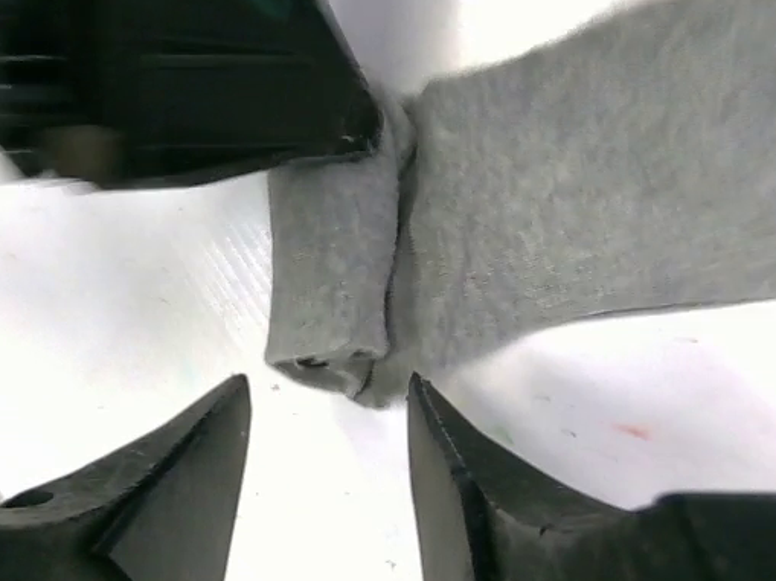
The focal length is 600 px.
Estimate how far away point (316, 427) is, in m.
0.212
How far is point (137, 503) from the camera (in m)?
0.075
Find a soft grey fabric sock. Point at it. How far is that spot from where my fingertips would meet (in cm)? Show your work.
Where the fingertips would meet: at (326, 393), depth ≈ 14.9 cm
Soft grey fabric sock: at (631, 165), depth ≈ 16.4 cm
Forward = object depth - fingertip depth = 16.4 - 14.9 = 1.5 cm
Right of the fingertips ≈ 8.4 cm
Down from the fingertips ≈ -6.1 cm
Distance = √(forward² + right² + down²) = √(1.5² + 8.4² + (-6.1)²) = 10.5 cm
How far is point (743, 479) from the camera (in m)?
0.166
